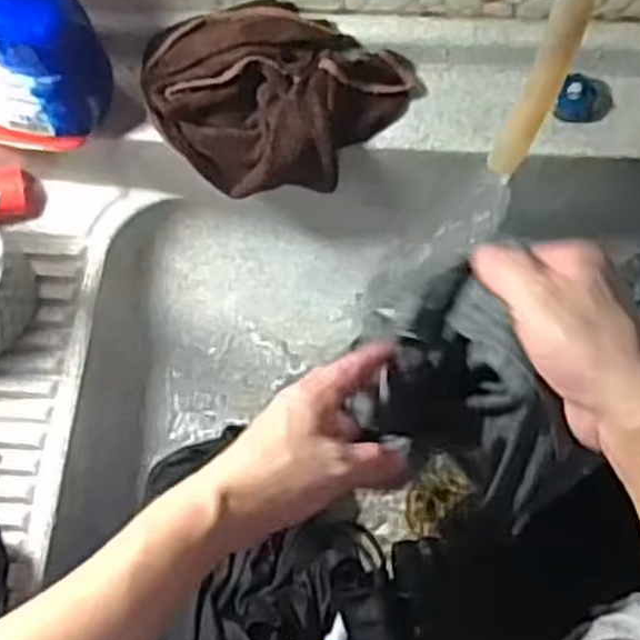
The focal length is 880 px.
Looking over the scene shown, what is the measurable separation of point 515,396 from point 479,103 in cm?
26.6

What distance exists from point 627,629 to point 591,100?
0.348 metres

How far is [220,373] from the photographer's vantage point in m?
0.747

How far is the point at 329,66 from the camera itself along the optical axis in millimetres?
590

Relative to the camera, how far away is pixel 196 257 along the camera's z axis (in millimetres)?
750

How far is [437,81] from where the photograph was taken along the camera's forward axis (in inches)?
24.65

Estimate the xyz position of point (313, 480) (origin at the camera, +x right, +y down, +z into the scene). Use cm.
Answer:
(-0.3, 8.3, 46.0)

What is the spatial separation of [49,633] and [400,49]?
1.450 feet

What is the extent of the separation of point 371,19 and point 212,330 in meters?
0.298

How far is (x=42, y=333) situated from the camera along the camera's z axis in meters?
0.649

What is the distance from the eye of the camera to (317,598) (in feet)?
2.054

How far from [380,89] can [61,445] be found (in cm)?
33.1

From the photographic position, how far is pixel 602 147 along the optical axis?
60.3 centimetres

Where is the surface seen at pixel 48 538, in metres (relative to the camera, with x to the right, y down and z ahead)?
(-0.181, 0.145, 0.592)

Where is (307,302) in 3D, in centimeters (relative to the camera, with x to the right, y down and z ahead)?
(-1.1, -1.6, 76.6)

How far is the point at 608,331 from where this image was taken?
1.271 feet

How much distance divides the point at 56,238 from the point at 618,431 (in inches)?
17.92

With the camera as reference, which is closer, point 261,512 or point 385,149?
point 261,512

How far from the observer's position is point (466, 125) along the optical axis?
2.020ft
